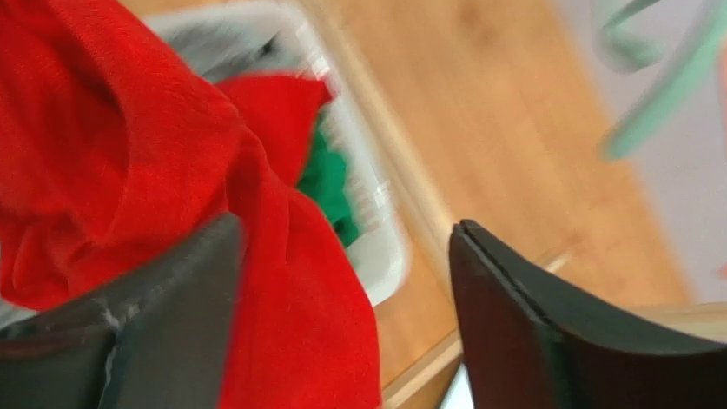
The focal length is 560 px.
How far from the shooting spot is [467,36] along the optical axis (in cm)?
67.7

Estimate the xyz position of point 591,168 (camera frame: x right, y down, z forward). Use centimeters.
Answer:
(29.2, -4.8, 72.5)

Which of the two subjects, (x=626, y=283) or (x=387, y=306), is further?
(x=626, y=283)

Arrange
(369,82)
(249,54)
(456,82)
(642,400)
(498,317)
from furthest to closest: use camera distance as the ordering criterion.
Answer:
1. (456,82)
2. (369,82)
3. (249,54)
4. (498,317)
5. (642,400)

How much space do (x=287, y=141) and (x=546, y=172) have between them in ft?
1.296

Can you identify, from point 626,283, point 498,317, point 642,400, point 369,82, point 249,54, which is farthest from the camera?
point 626,283

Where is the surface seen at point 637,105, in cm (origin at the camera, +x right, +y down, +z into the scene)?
(35.3, -12.8, 72.0)

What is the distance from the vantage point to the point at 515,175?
0.667m

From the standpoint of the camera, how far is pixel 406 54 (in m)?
0.631

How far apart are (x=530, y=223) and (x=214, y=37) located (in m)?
0.419

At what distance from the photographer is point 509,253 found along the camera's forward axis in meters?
0.113

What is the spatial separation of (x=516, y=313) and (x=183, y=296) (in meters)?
0.056

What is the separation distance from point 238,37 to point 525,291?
15.51 inches

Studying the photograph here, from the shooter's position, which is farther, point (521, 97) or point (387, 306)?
point (521, 97)

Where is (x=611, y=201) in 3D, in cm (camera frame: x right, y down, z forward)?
(32.0, -0.5, 73.1)

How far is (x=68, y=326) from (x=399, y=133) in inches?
19.50

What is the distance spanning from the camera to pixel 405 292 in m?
0.571

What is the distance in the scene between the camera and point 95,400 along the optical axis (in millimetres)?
66

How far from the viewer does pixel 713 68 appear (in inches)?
24.79

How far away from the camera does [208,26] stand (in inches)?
16.75

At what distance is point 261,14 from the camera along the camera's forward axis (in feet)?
1.464

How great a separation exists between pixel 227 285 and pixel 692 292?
0.789 meters

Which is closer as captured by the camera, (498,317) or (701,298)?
(498,317)
